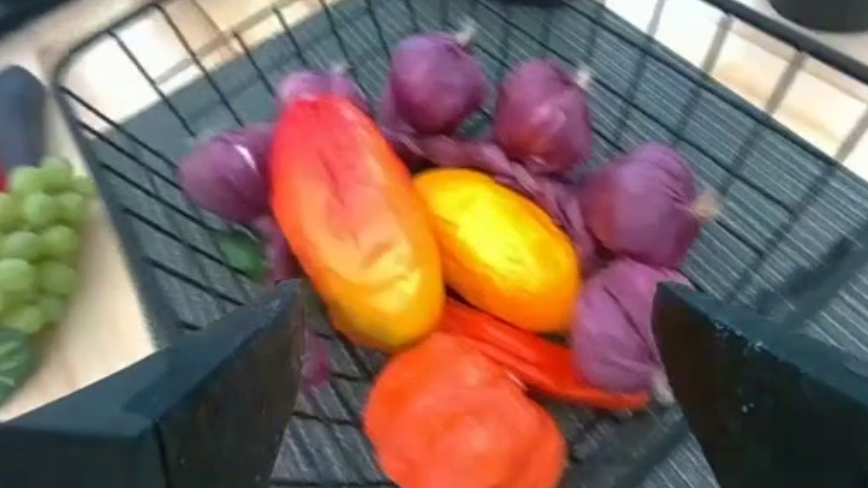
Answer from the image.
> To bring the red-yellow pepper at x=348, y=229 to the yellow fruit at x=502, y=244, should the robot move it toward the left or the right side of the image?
Right
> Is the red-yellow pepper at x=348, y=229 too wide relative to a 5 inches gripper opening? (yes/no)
No
